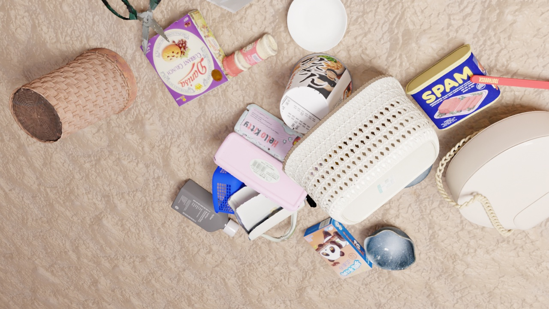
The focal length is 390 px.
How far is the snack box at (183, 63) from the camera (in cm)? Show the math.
Edges: (170, 24), (209, 91)
True size ≈ 15.7 cm
Apparent size = √((209 - 170)² + (91 - 24)²) = 78 px
Depth = focal length · true size / apparent size = 390 · 15.7 / 78 = 78.5 cm
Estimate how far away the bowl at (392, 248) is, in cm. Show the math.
Edges: (364, 248), (414, 248)
True size ≈ 10.9 cm
Apparent size = 414 - 364 = 50 px
Depth = focal length · true size / apparent size = 390 · 10.9 / 50 = 85.0 cm
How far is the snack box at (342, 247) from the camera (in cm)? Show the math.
Edges: (316, 223), (361, 272)
True size ≈ 15.7 cm
Apparent size = √((361 - 316)² + (272 - 223)²) = 67 px
Depth = focal length · true size / apparent size = 390 · 15.7 / 67 = 91.4 cm
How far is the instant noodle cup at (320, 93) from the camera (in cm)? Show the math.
Edges: (281, 118), (343, 64)
True size ≈ 14.7 cm
Apparent size = √((343 - 281)² + (118 - 64)²) = 82 px
Depth = focal length · true size / apparent size = 390 · 14.7 / 82 = 69.9 cm
